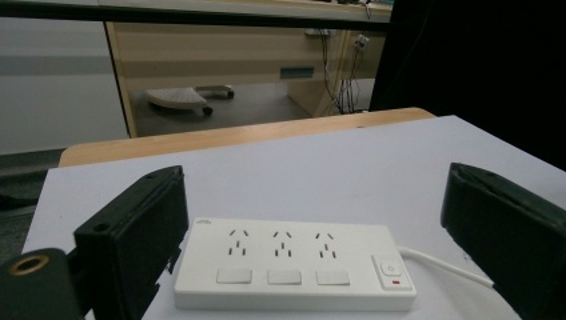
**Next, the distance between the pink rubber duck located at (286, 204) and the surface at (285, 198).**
No pink rubber duck in view

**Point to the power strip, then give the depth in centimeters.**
(294, 262), 27.3 cm

